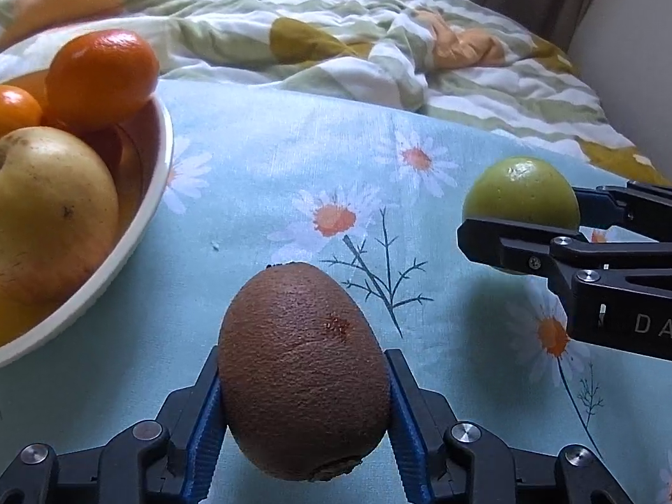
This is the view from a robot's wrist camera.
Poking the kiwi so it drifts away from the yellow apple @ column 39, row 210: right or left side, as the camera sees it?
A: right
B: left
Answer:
B
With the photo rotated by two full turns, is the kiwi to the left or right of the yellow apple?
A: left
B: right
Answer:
B
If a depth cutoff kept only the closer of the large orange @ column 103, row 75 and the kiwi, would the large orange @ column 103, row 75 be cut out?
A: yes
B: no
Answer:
A
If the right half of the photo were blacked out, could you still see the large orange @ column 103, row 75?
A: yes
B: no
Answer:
A
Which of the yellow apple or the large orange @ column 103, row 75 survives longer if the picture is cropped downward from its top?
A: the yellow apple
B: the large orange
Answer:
A
